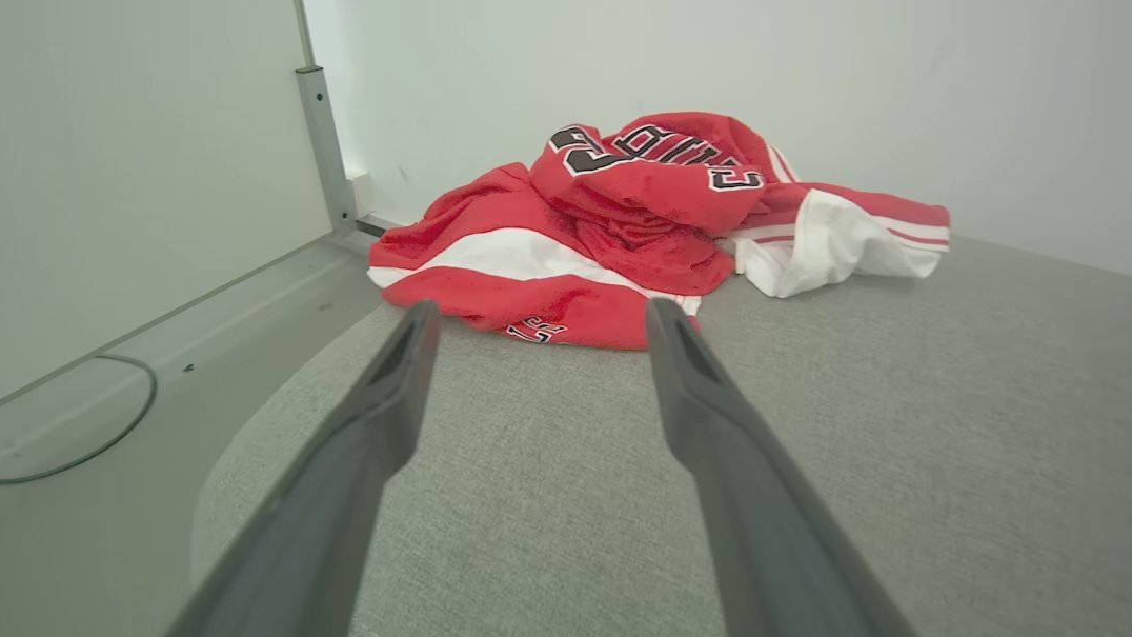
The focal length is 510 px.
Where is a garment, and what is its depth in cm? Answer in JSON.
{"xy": [654, 207], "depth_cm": 32.3}
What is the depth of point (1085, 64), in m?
0.48
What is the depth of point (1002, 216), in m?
0.57
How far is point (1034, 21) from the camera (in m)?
0.48
